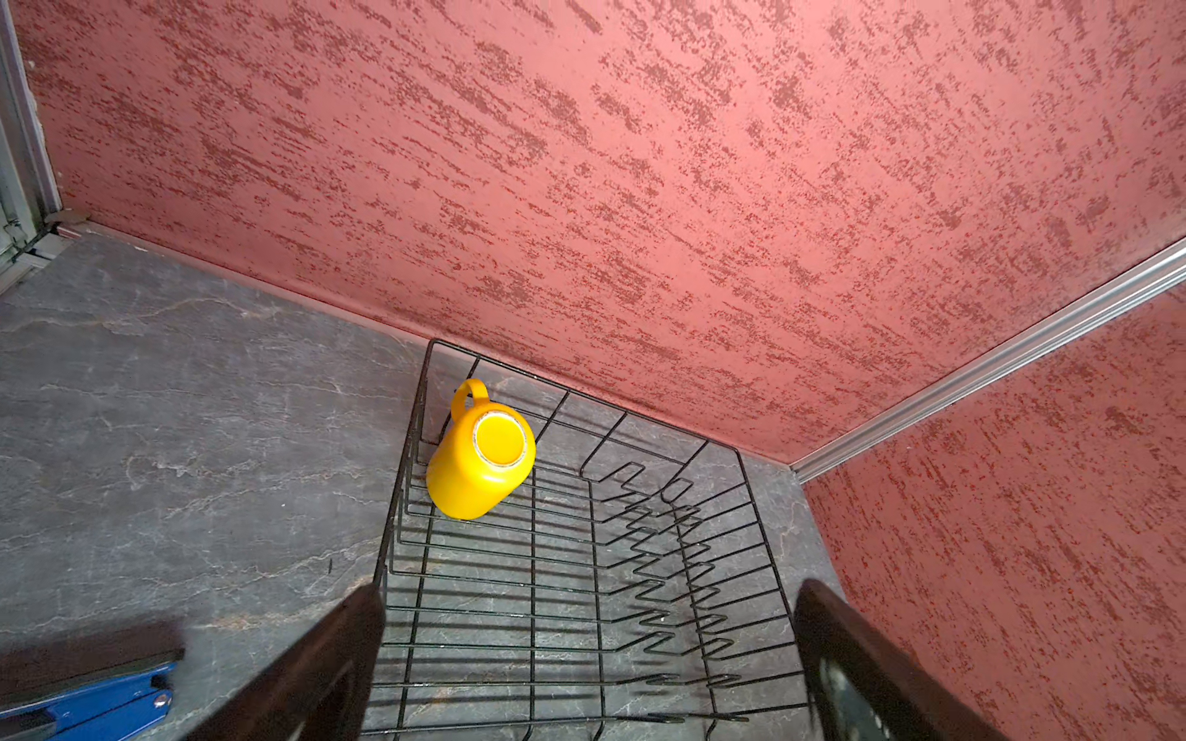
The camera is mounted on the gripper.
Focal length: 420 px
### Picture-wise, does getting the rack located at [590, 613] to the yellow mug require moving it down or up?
Up.

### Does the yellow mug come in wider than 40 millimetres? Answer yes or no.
Yes.

